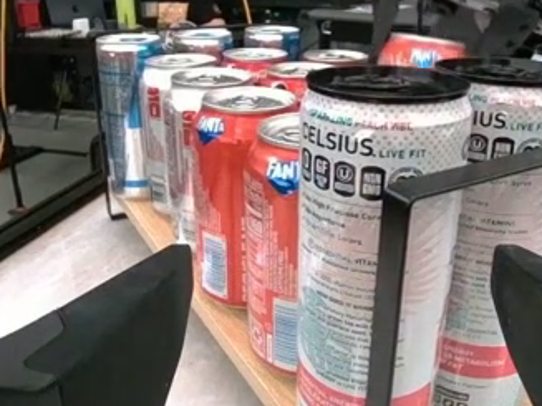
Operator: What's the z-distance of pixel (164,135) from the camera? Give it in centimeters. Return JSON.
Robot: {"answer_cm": 36.6}
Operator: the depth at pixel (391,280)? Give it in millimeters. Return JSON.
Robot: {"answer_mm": 158}
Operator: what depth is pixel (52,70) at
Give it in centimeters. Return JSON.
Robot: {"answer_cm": 334.9}
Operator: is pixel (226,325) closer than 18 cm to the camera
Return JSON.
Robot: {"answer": false}
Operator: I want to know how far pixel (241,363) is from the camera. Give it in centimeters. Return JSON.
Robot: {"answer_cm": 28.9}
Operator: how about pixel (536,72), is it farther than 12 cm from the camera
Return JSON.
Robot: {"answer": true}
